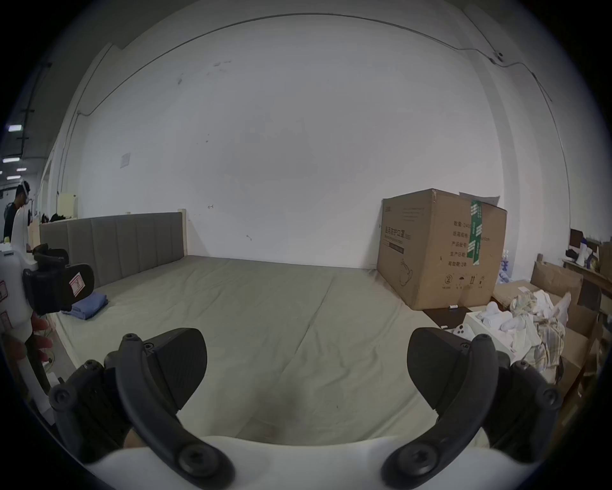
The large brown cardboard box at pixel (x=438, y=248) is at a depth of 59.3 centimetres.
